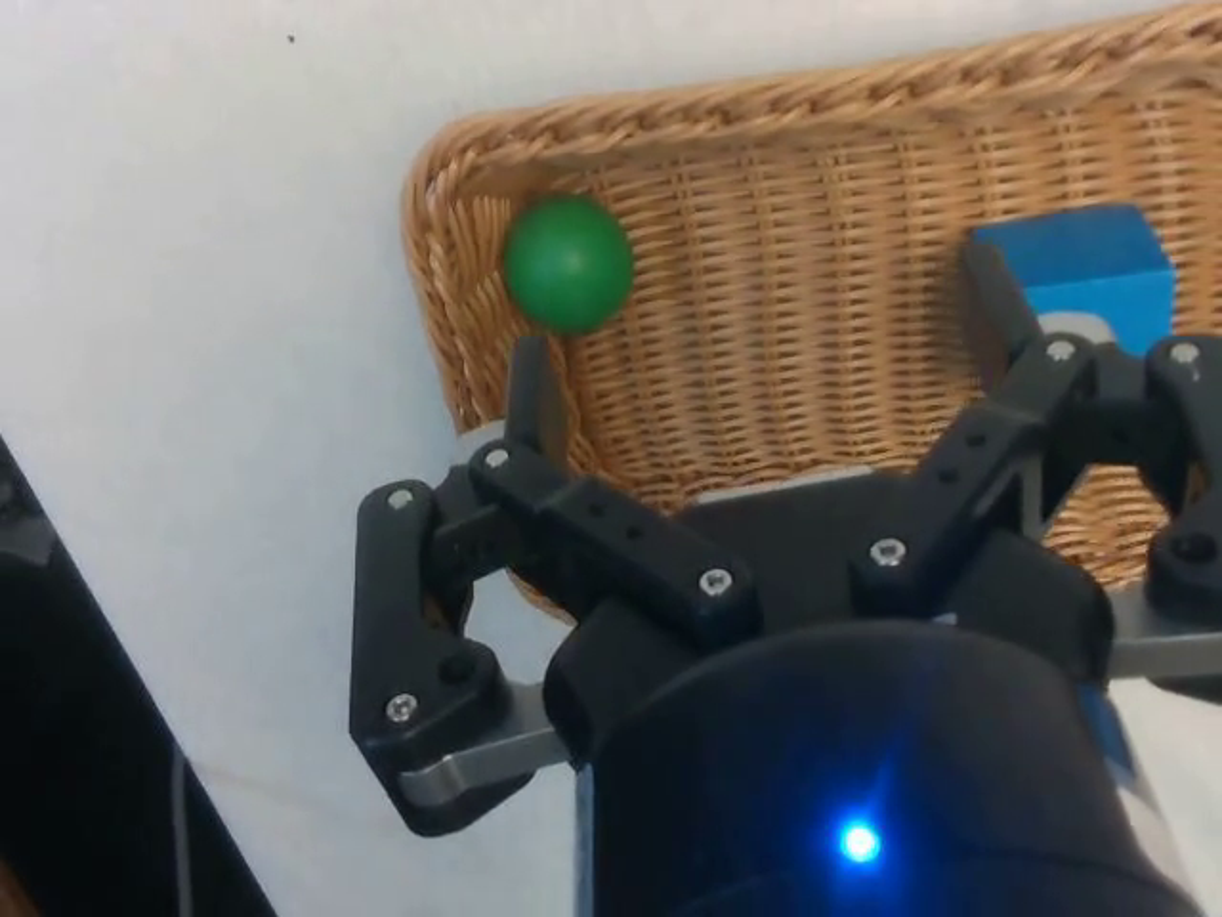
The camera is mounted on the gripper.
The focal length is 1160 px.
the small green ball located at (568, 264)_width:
4.4 cm
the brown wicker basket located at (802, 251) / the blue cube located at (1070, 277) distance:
9.0 cm
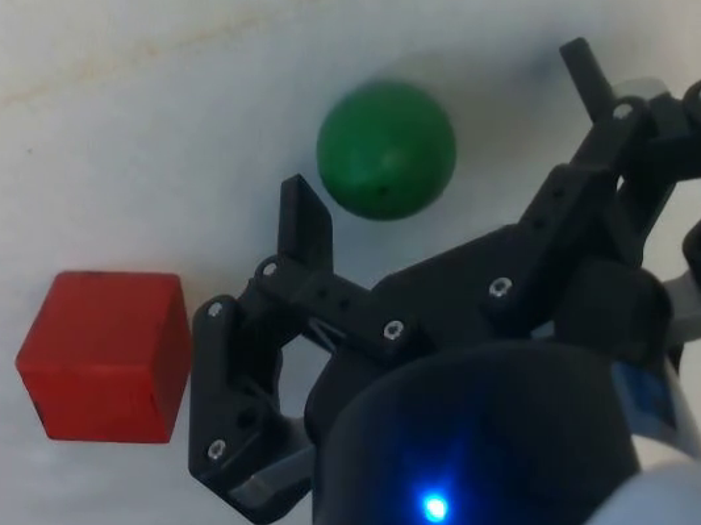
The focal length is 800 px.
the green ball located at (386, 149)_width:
4.2 cm
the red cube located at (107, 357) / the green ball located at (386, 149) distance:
13.5 cm
